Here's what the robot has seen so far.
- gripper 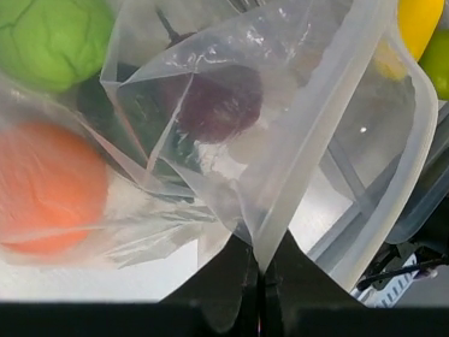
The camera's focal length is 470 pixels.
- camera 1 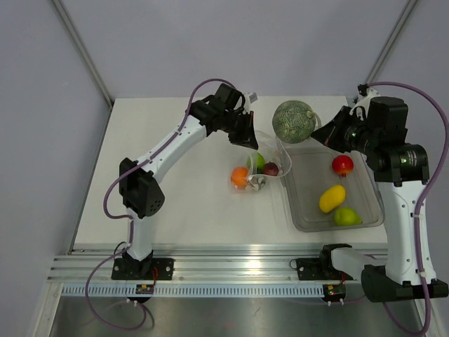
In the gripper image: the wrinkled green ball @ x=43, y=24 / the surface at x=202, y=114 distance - 10.1 cm.
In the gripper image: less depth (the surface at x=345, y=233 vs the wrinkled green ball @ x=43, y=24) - The wrinkled green ball @ x=43, y=24.
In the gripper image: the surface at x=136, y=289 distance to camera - 38.4 cm.
